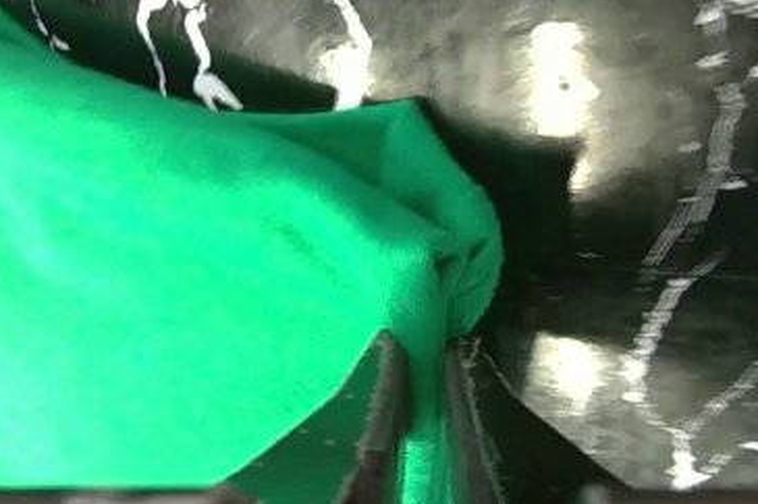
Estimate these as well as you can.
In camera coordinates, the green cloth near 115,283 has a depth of 19.8 cm.
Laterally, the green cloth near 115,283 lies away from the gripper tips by 7.6 cm left.
